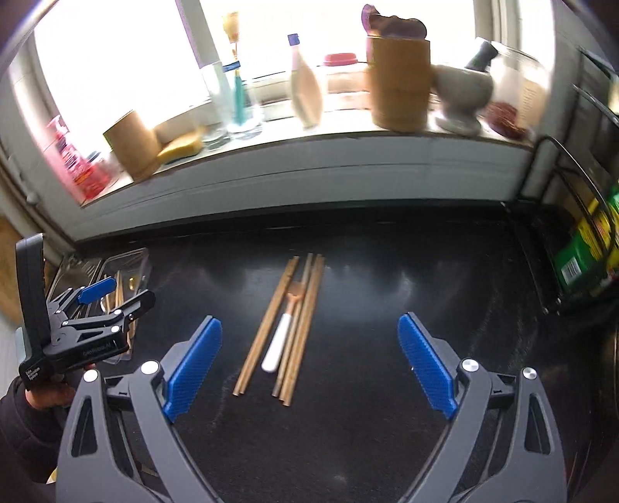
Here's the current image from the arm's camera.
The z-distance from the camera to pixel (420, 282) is 0.341 metres.
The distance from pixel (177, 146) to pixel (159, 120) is 0.102 metres.
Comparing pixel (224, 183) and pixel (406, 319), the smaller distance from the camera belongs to pixel (406, 319).
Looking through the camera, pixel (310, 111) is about 0.308 metres away.
